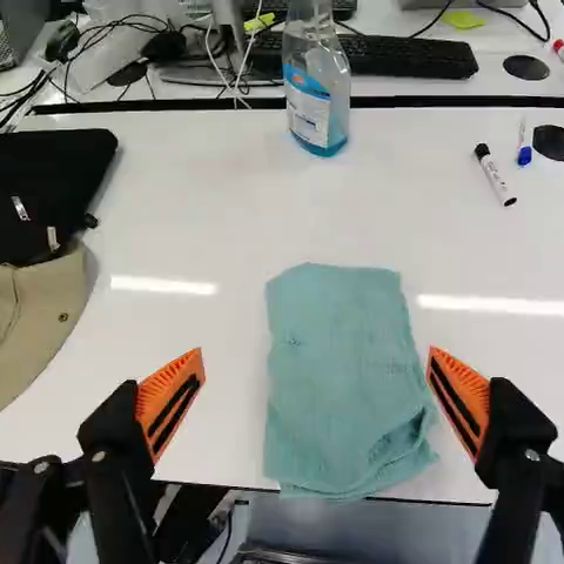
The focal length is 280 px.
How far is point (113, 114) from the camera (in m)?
0.54
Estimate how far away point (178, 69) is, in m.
0.57
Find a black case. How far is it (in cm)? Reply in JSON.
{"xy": [20, 187], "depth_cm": 39.2}
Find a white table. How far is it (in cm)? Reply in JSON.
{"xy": [182, 210], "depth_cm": 42.6}
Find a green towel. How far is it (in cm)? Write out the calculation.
Pixel: (343, 376)
Edge pixels: (350, 267), (350, 498)
Span in pixels = 498 − 267 = 231 px
Real span ≈ 23.2 cm
Depth = focal length × real span ÷ span in pixels = 280 × 23.2 ÷ 231 = 28.1 cm
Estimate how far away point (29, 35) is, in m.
0.66
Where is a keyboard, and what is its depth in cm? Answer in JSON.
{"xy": [407, 55], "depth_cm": 52.7}
